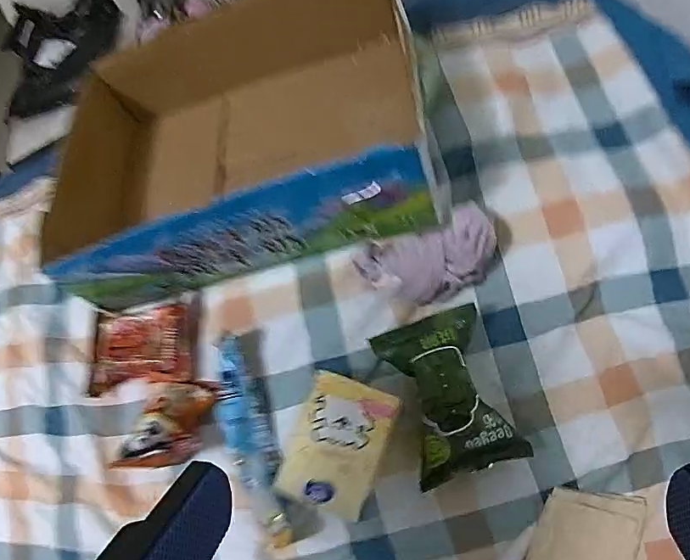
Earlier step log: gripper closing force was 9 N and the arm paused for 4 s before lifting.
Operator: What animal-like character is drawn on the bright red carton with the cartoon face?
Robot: The carton is yellow, with a white cat-like character
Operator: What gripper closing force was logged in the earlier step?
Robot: 9 N
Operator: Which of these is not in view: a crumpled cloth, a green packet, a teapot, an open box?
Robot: Teapot
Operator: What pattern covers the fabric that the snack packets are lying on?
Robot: Checked plaid
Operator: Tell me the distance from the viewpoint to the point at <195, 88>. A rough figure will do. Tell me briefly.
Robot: 56 cm, roughly.
